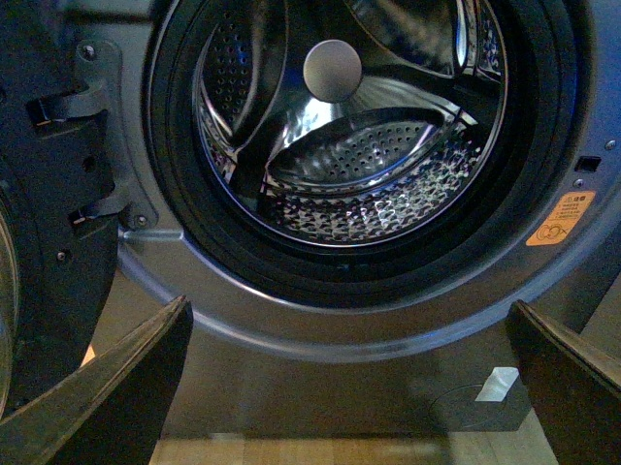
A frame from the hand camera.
How far is the dark rubber seal near [320, 276] from the end of the gripper fingers?
Approximately 35.3 cm.
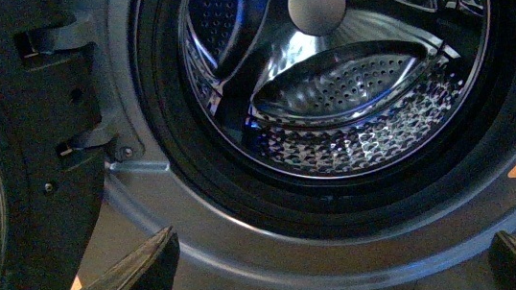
How far is the machine near [315, 265] from the end of the gripper fingers?
Approximately 37.0 cm.
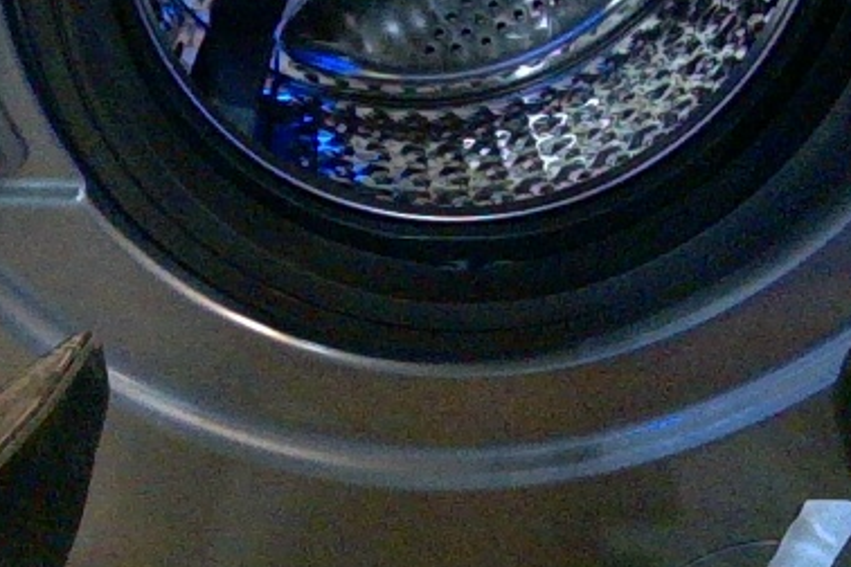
How far is the washing machine near [404, 435] from the end of the gripper fingers?
Approximately 37.4 cm.
